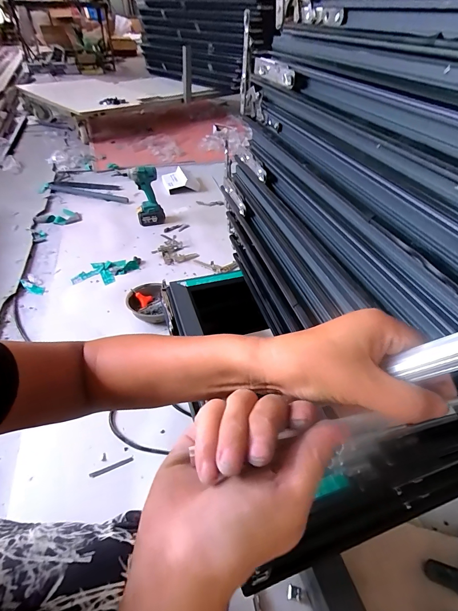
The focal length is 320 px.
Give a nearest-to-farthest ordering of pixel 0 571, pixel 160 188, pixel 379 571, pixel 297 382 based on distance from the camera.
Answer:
pixel 297 382 < pixel 0 571 < pixel 379 571 < pixel 160 188

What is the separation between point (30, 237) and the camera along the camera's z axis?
1.464 metres

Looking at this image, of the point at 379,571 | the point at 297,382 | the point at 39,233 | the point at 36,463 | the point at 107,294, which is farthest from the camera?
the point at 39,233

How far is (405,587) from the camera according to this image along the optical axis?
0.585 meters

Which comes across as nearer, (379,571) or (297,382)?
(297,382)

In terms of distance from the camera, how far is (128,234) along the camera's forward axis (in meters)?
1.467

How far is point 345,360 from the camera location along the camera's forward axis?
202 mm

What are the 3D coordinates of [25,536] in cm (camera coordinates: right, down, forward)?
(-24.4, 27.7, 38.2)

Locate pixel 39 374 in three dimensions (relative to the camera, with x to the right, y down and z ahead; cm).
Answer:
(-18.3, 6.7, 30.7)

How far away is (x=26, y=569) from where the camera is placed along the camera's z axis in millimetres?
328

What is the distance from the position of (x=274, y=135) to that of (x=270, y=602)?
31.35 inches

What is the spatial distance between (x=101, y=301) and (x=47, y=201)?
0.953m

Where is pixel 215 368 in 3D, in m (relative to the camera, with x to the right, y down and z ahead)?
(-0.010, 0.048, 0.242)

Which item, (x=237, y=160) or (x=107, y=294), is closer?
(x=237, y=160)

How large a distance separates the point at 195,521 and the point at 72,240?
1524 millimetres

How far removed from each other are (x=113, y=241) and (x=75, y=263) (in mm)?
206

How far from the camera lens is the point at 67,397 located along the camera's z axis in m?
0.329

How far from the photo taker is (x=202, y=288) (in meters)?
0.766

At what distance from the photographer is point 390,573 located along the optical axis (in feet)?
1.972

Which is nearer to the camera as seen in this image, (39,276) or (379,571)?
(379,571)

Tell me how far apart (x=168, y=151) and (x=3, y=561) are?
93.27 inches

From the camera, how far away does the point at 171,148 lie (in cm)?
227.1

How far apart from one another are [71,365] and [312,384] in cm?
25.0
